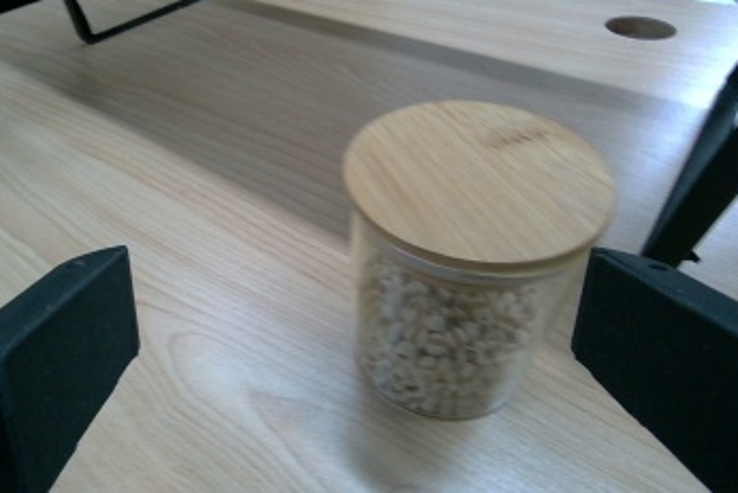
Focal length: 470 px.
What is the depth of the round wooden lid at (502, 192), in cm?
11.4
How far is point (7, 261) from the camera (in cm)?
21.2
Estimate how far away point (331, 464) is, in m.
0.140
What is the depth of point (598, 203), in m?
0.110
